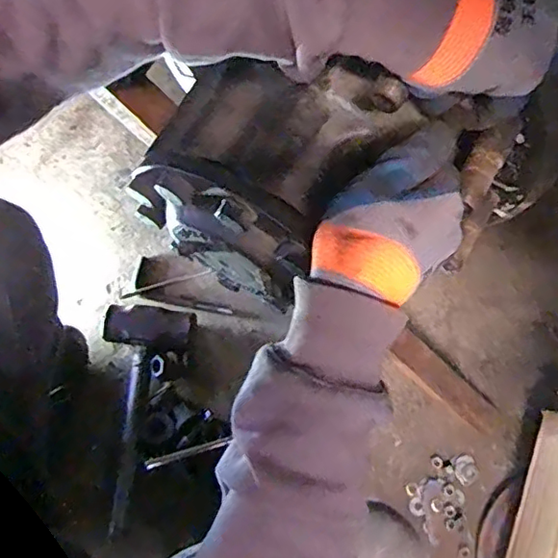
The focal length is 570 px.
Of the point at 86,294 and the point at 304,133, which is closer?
the point at 304,133

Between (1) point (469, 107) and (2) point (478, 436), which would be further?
(2) point (478, 436)

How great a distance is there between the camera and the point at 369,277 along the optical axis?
1.114 feet

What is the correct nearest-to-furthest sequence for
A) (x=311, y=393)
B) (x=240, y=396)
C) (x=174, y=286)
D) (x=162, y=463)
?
(x=311, y=393) < (x=240, y=396) < (x=162, y=463) < (x=174, y=286)

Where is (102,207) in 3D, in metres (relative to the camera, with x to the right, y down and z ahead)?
(-0.332, -0.135, 1.081)

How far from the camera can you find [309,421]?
339 mm

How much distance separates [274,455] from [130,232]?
0.776 metres

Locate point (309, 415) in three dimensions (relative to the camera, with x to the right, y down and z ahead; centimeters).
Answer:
(1.8, 8.0, 33.9)

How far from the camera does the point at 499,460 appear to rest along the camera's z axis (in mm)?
935

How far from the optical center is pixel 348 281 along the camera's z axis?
13.42 inches

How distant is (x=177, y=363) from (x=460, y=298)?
20.06 inches

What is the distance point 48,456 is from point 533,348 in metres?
0.827

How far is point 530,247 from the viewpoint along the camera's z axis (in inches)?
41.80

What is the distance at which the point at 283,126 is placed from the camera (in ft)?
1.346

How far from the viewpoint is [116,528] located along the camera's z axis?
872 mm

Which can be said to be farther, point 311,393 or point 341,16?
point 311,393

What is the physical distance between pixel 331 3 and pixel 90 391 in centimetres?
78.7

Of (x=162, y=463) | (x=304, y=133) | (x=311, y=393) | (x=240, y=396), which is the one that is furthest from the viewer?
(x=162, y=463)

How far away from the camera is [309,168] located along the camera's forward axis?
1.400ft

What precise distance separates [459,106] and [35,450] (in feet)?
2.572

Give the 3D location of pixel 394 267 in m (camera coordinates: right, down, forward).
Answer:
(0.069, -0.007, 0.341)

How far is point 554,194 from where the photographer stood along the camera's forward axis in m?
1.064

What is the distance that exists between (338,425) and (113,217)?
838 mm
